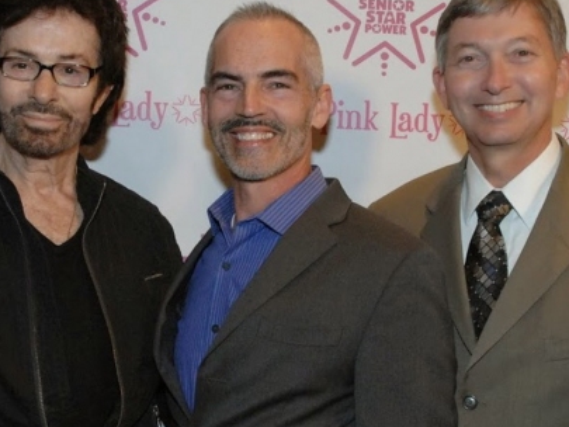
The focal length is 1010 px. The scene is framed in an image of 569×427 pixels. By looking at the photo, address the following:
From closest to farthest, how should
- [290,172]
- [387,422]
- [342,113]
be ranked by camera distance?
[387,422] < [290,172] < [342,113]

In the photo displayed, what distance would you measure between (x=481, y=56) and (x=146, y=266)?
915mm

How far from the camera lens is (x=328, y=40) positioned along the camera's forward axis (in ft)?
9.50

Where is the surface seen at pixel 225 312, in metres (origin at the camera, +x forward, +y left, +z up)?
(2.07, 0.12, -0.20)

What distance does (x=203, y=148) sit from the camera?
293 cm

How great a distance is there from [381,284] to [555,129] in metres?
1.21

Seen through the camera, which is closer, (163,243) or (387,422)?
(387,422)

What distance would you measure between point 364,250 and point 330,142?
38.0 inches

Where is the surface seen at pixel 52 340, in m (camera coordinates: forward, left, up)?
(2.16, 0.49, -0.27)

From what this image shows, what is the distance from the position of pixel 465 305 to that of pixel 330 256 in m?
0.33

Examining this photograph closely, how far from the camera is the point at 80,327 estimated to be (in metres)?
2.22

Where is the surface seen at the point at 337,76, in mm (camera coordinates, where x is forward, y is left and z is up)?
(2913, -153, 394)

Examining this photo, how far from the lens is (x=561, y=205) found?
84.8 inches

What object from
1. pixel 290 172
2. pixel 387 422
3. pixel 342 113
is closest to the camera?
pixel 387 422

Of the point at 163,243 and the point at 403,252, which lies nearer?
the point at 403,252

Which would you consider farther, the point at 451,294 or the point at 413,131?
the point at 413,131

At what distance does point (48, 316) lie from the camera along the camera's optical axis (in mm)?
2172

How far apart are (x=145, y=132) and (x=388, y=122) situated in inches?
27.5

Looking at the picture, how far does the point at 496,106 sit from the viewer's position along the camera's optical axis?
7.27 ft

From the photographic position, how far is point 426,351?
1909 millimetres

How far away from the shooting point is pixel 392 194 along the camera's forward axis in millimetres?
2550

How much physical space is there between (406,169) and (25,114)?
116cm

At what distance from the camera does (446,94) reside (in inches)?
92.2
